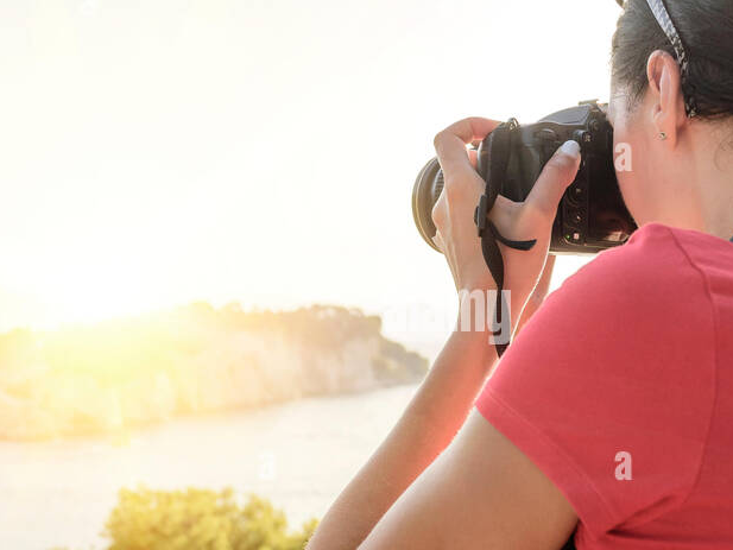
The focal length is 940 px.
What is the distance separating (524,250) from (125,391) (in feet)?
49.7

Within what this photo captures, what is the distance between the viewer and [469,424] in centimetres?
59

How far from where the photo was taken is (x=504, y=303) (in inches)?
33.2

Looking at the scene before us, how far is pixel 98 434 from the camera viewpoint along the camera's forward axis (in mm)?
15401

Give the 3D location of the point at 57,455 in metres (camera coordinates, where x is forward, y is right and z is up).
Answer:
(15.04, -4.82, -2.86)

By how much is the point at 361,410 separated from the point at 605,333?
1429 cm

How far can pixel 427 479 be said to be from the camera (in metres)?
0.61

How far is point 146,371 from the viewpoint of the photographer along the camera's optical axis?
15.4 m

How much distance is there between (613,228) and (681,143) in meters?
0.18

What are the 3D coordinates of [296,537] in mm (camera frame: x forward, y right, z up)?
(8785, -659, -2481)

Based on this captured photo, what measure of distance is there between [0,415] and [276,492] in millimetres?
4862

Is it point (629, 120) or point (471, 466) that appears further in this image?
point (629, 120)

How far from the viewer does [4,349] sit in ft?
45.3

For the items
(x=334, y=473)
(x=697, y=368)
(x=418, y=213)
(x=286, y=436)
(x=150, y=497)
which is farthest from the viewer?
(x=286, y=436)

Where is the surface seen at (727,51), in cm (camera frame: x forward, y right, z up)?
(75, 29, 18)

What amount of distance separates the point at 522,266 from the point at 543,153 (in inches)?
5.3

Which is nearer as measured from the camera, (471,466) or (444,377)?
(471,466)

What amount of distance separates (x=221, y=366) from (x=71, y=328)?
2660 mm

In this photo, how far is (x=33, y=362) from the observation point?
14.1 meters

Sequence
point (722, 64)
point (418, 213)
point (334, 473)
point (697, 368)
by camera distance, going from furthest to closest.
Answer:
point (334, 473) > point (418, 213) > point (722, 64) > point (697, 368)

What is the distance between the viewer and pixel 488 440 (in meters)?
0.58

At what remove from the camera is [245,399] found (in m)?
15.9
